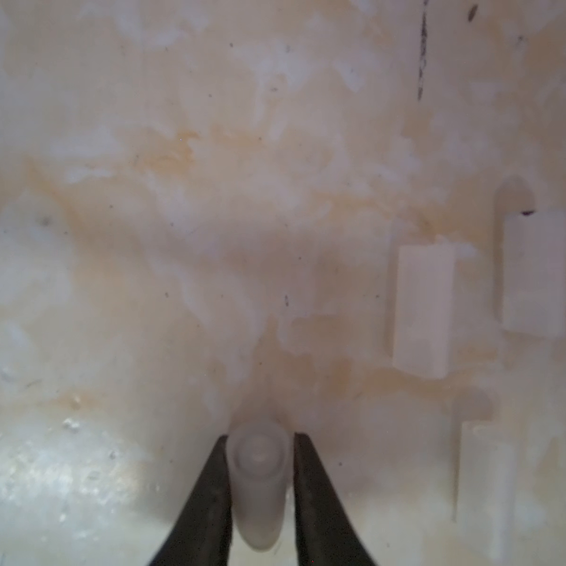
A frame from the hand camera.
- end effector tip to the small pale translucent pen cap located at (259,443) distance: 0.8 centimetres
